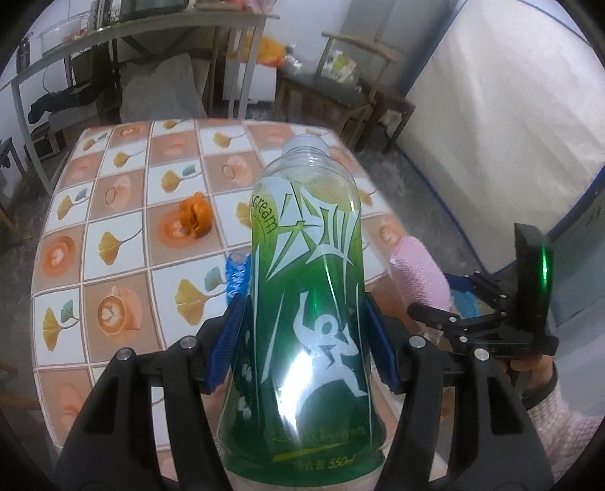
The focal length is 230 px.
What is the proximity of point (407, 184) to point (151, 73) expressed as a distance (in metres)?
1.679

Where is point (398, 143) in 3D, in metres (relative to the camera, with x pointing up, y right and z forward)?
(0.779, 0.762, 1.643)

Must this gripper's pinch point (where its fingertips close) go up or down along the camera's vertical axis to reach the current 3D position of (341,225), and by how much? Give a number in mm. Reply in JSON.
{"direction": "up", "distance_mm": 41}

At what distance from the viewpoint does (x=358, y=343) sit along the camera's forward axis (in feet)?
0.292

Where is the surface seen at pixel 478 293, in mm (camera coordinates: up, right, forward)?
(-63, 206, 212)

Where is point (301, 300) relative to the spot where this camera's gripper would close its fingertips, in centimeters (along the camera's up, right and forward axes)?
(1.0, -0.1, -3.9)

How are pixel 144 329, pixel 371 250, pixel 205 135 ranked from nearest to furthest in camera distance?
pixel 144 329 < pixel 371 250 < pixel 205 135

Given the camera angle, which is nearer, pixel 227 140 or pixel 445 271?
pixel 227 140

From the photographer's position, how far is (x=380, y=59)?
4.221ft

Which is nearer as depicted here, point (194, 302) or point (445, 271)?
point (194, 302)

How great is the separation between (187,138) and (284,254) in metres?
0.394

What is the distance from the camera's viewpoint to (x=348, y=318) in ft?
0.302

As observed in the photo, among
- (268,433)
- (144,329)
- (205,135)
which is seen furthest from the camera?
(205,135)

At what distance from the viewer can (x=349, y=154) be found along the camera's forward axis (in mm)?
471

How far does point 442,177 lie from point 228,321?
65.41 inches

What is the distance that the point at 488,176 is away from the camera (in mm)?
1038

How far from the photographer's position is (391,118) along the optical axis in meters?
1.263

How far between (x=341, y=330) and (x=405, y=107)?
1.536 m

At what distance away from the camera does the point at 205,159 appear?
347 mm

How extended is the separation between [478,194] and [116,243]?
1626 millimetres

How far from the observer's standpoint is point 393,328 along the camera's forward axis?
8.5 cm

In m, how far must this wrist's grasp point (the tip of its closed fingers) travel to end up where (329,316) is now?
0.042

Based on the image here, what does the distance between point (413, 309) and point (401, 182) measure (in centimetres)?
136.5

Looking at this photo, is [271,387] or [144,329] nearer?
[271,387]

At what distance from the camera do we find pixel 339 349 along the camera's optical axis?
8.4cm

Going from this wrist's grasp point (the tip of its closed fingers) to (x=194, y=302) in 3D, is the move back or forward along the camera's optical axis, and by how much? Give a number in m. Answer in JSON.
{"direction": "forward", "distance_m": 0.089}

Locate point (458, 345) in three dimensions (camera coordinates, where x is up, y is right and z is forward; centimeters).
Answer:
(-8.3, 12.2, 13.9)
